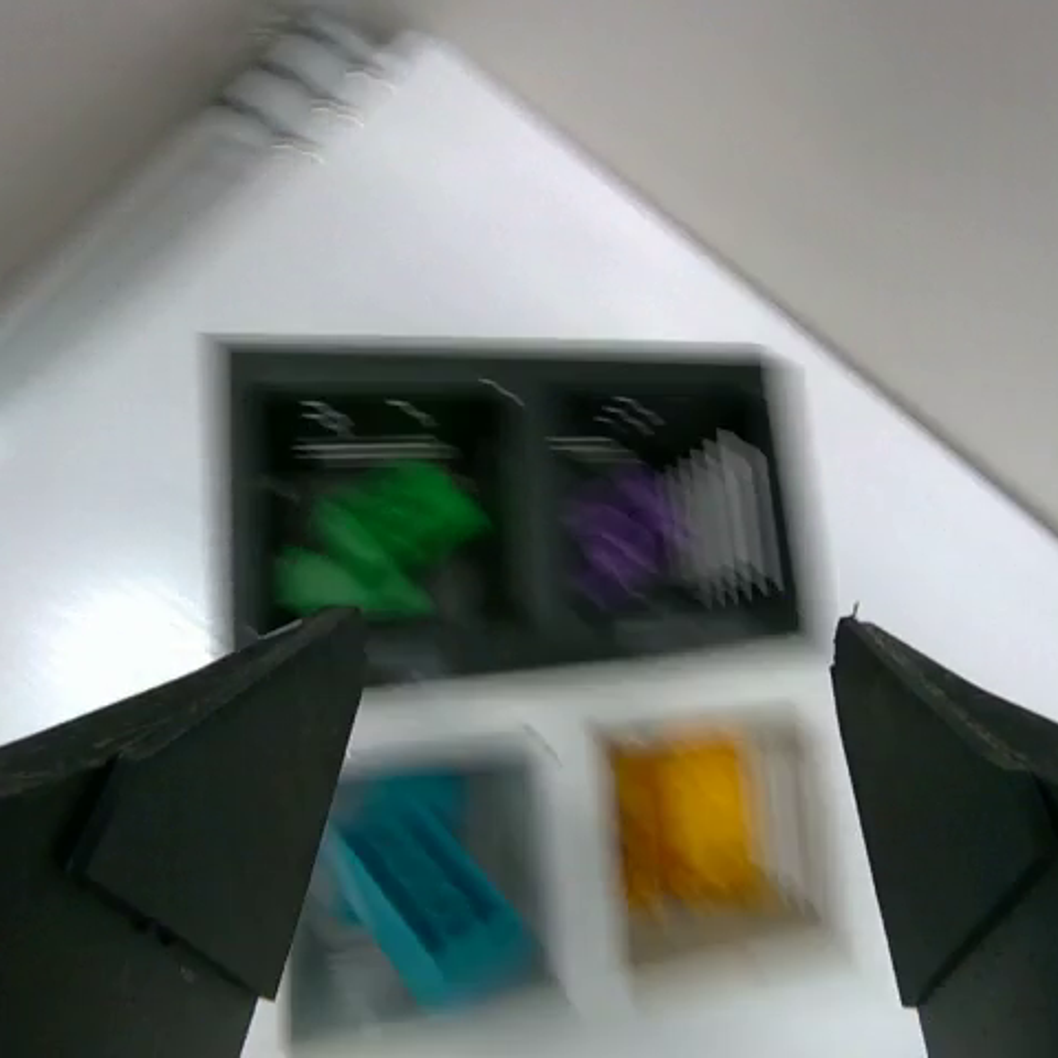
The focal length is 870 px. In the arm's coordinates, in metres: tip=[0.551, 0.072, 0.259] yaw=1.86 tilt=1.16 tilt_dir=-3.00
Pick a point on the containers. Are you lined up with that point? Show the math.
Containers: pixel (516, 662)
Spot straight below the gripper: (480, 687)
Error right in the image ~ 0.011 m
Error up in the image ~ 0.007 m
Image right, in the arm's axes = (cos(yaw), sin(yaw)) = (cos(1.86), sin(1.86)) = (-0.285, 0.958)
Image up, in the arm's axes = (-sin(yaw), cos(yaw)) = (-0.958, -0.285)
Move = error right * image right + error up * image up = 0.011 * (-0.285, 0.958) + 0.007 * (-0.958, -0.285) = (-0.010, 0.009) m
Target = tip + move = (0.551, 0.072) + (-0.010, 0.009) = (0.541, 0.081) m
Length of the move = sqrt((-0.010)**2 + 0.009**2) = 0.013 m
Lined up (within 0.02 m)? 0.013 < 0.02, so yes
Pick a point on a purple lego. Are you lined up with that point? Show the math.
Purple lego: pixel (622, 538)
Spot straight below the gripper: (480, 687)
Error right in the image ~ 0.065 m
Error up in the image ~ 0.067 m
Image right, in the arm's axes = (cos(yaw), sin(yaw)) = (cos(1.86), sin(1.86)) = (-0.285, 0.958)
Image up, in the arm's axes = (-sin(yaw), cos(yaw)) = (-0.958, -0.285)
Move = error right * image right + error up * image up = 0.065 * (-0.285, 0.958) + 0.067 * (-0.958, -0.285) = (-0.083, 0.043) m
Target = tip + move = (0.551, 0.072) + (-0.083, 0.043) = (0.468, 0.115) m
Length of the move = sqrt((-0.083)**2 + 0.043**2) = 0.093 m
Lined up (within 0.02 m)? 0.093 >= 0.02, so no
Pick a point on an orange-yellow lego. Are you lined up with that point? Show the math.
Orange-yellow lego: pixel (695, 816)
Spot straight below the gripper: (480, 687)
Error right in the image ~ 0.091 m
Error up in the image ~ -0.041 m
Image right, in the arm's axes = (cos(yaw), sin(yaw)) = (cos(1.86), sin(1.86)) = (-0.285, 0.958)
Image up, in the arm's axes = (-sin(yaw), cos(yaw)) = (-0.958, -0.285)
Move = error right * image right + error up * image up = 0.091 * (-0.285, 0.958) + (-0.041) * (-0.958, -0.285) = (0.013, 0.099) m
Target = tip + move = (0.551, 0.072) + (0.013, 0.099) = (0.564, 0.171) m
Length of the move = sqrt(0.013**2 + 0.099**2) = 0.100 m
Lined up (within 0.02 m)? 0.100 >= 0.02, so no
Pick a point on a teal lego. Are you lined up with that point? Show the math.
Teal lego: pixel (419, 891)
Spot straight below the gripper: (480, 687)
Error right in the image ~ -0.012 m
Error up in the image ~ -0.060 m
Image right, in the arm's axes = (cos(yaw), sin(yaw)) = (cos(1.86), sin(1.86)) = (-0.285, 0.958)
Image up, in the arm's axes = (-sin(yaw), cos(yaw)) = (-0.958, -0.285)
Move = error right * image right + error up * image up = -0.012 * (-0.285, 0.958) + (-0.060) * (-0.958, -0.285) = (0.061, 0.006) m
Target = tip + move = (0.551, 0.072) + (0.061, 0.006) = (0.612, 0.078) m
Length of the move = sqrt(0.061**2 + 0.006**2) = 0.061 m
Lined up (within 0.02 m)? 0.061 >= 0.02, so no
